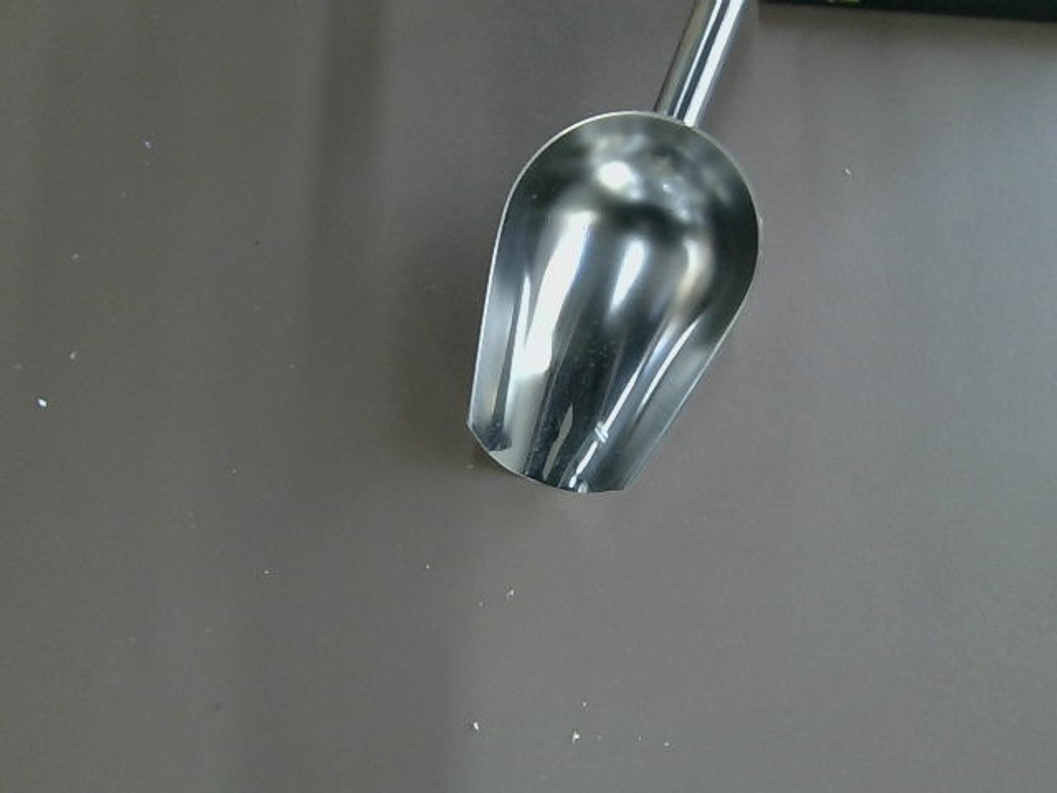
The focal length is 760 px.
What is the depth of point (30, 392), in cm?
32.5
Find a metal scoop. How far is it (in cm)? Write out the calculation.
Pixel: (611, 314)
Edge pixels: (502, 217), (756, 263)
Size in pixels = √((756 - 502)² + (263 - 217)²) = 258 px
True size ≈ 9.8 cm
Distance = focal length · true size / size in pixels = 760 · 9.8 / 258 = 28.9 cm
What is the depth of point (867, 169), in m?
0.332
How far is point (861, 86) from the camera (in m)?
0.334
